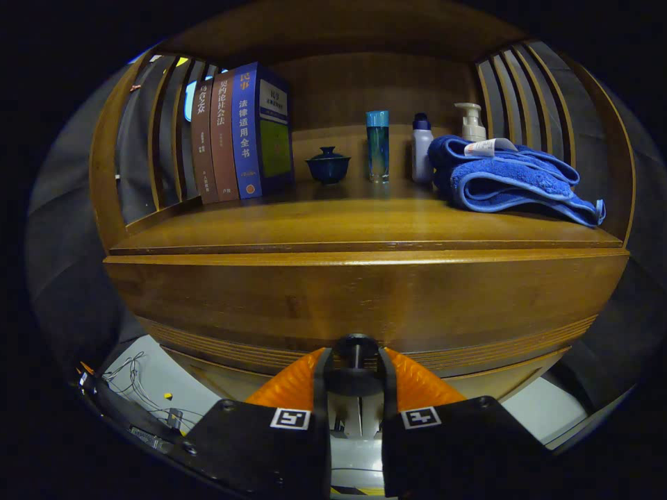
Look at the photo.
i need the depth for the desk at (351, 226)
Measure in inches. 5.7 inches
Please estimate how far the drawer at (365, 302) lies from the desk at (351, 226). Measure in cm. 5.8 centimeters
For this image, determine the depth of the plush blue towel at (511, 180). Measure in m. 0.134 meters
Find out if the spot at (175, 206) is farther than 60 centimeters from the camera nope
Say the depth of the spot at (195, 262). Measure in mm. 124 millimeters
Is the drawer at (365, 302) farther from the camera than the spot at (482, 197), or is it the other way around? the spot at (482, 197)
